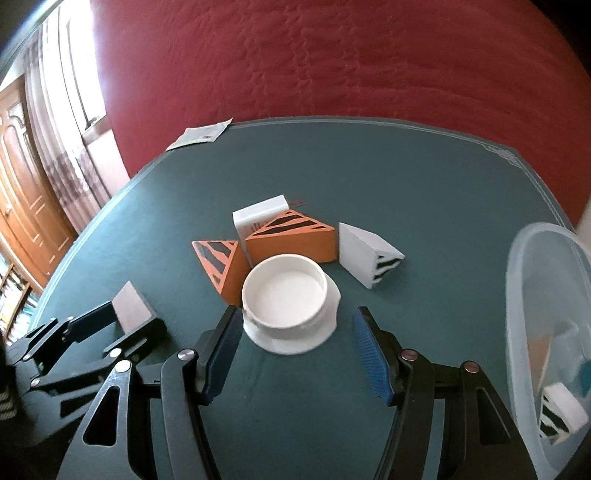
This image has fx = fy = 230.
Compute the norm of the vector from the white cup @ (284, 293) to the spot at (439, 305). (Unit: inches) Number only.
4.1
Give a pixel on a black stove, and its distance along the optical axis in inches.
Not found
